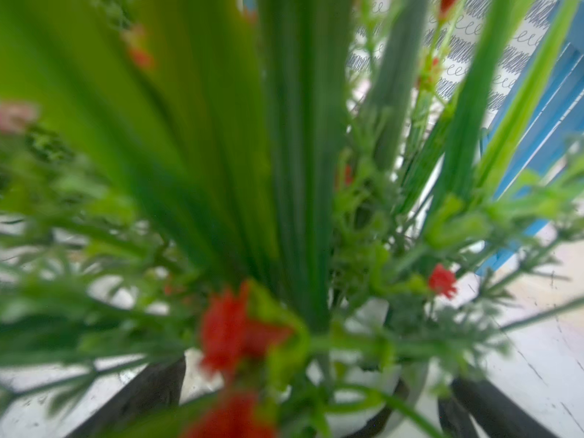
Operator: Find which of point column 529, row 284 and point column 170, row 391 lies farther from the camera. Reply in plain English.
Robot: Point column 529, row 284 is the more distant one.
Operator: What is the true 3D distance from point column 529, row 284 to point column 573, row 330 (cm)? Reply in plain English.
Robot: Around 3.3 centimetres.
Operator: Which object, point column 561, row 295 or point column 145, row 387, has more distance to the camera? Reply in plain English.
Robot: Point column 561, row 295 is the more distant one.
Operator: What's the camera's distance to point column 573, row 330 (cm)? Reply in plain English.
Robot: 16.0 centimetres or so.
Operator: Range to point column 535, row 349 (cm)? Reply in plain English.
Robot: 15.1 centimetres.
